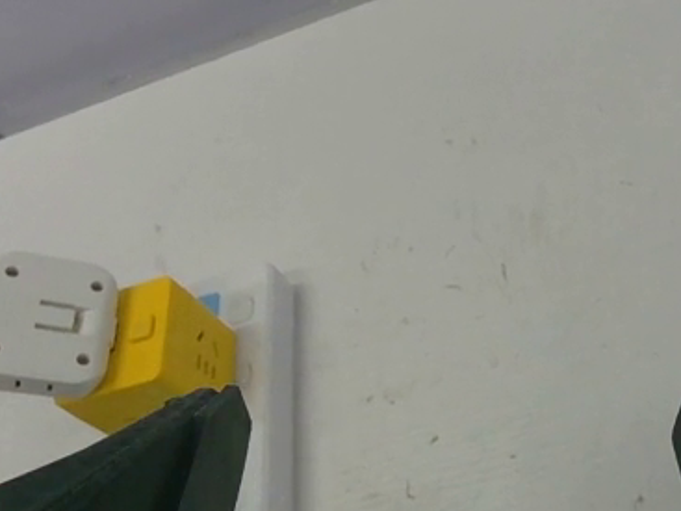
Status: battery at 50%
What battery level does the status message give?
50%
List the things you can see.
Yellow block, white plastic piece, white strip, dark gripper fingers, marked white surface
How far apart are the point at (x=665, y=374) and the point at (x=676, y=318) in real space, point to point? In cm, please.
Roughly 3.1 cm.
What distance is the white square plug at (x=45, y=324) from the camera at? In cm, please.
The depth is 38.0 cm.
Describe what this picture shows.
A yellow block with slots sits between a rounded white plastic piece and a white strip on a scuffed pale surface, with dark gripper parts at the edges.
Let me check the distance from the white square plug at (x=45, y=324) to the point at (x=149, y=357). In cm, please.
Roughly 4.6 cm.
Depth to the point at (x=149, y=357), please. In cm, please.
I'd estimate 38.4 cm.
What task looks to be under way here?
The gripper seems to be working with plugs or adapters on a white strip.
